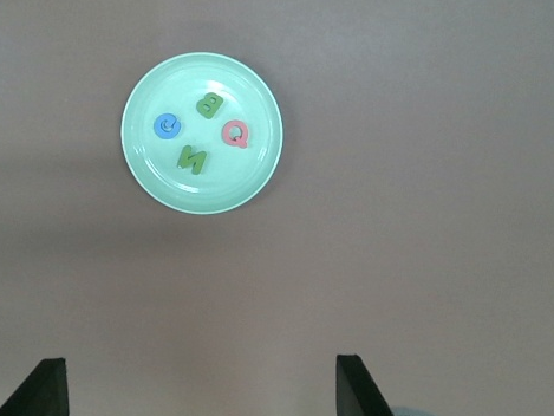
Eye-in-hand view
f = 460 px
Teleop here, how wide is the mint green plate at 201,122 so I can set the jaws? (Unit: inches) Approx. 7.8in
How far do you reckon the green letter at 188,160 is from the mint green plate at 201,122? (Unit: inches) Approx. 2.0in
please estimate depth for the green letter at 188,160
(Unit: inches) Approx. 23.1in
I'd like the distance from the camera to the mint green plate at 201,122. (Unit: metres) Approx. 0.580m
